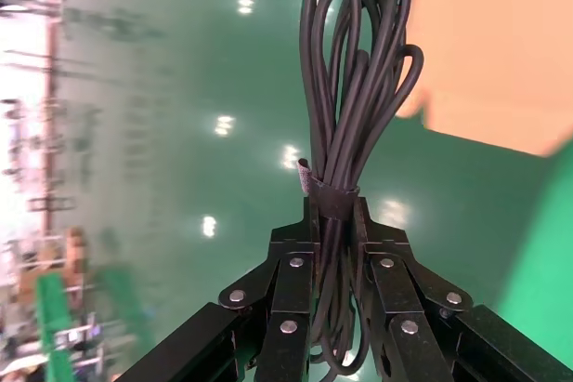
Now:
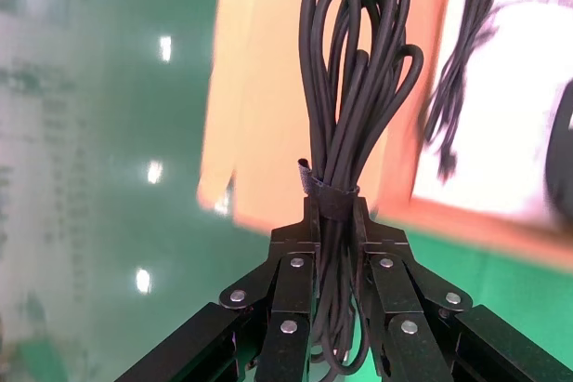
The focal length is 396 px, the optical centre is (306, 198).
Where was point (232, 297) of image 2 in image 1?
on the gripper
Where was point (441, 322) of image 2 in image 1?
on the gripper
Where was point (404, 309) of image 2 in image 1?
on the gripper
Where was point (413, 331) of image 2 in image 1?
on the gripper
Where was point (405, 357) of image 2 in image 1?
on the gripper
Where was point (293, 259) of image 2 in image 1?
on the gripper
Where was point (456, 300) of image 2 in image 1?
on the gripper
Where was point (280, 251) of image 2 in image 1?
on the gripper
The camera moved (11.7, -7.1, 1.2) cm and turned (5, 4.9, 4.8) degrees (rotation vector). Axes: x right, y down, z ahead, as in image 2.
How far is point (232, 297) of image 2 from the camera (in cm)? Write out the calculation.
Same point in image 1: it moves with the camera, so can't triangulate
Depth ≈ 10.4 cm
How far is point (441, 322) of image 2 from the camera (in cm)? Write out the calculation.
Same point in image 1: it moves with the camera, so can't triangulate
Depth ≈ 10.3 cm
